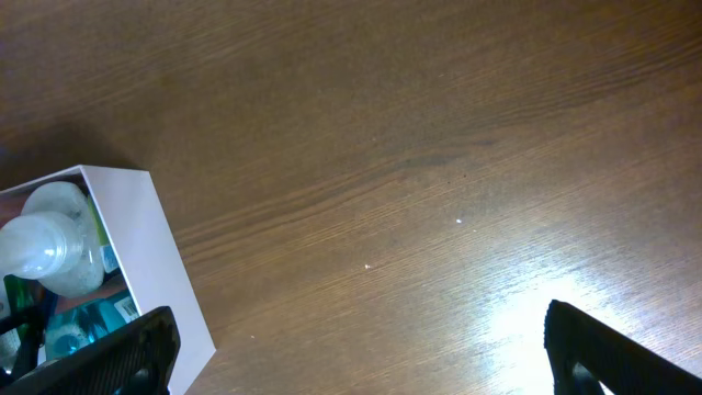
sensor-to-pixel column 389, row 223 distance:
35.4cm
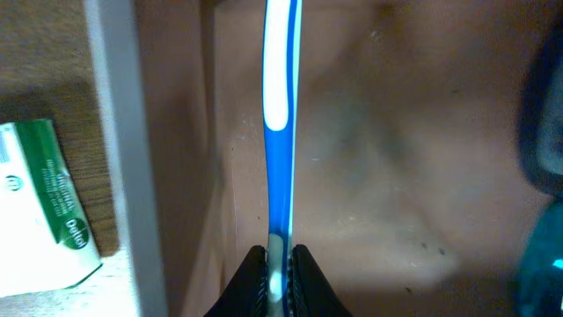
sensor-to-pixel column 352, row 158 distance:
14.6cm
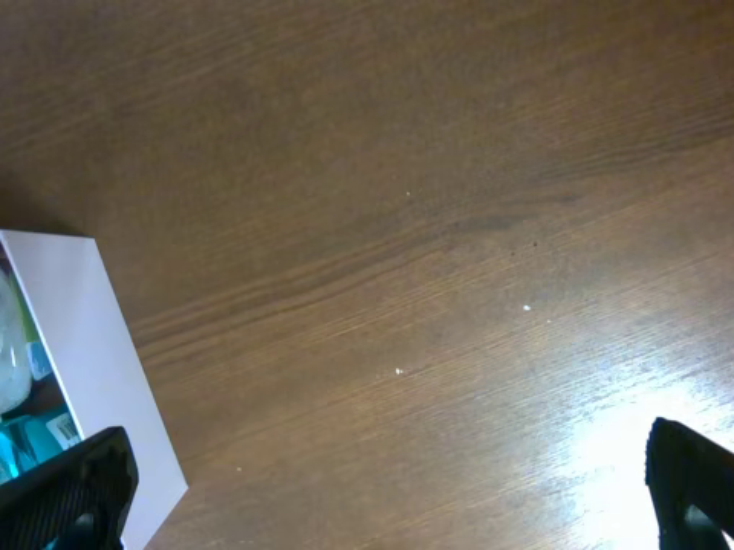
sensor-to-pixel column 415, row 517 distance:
35.8cm
